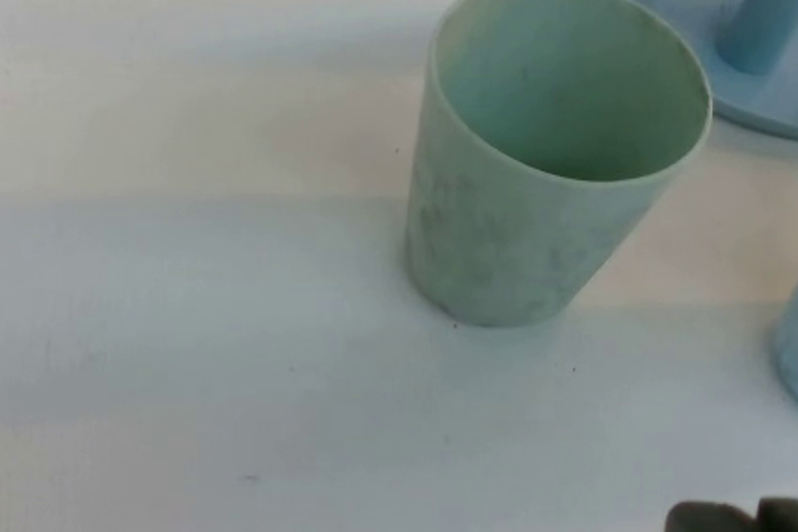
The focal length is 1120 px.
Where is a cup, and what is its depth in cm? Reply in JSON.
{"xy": [566, 99], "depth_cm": 36.0}
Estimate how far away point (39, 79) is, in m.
0.409
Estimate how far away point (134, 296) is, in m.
0.358
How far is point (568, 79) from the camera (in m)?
0.355
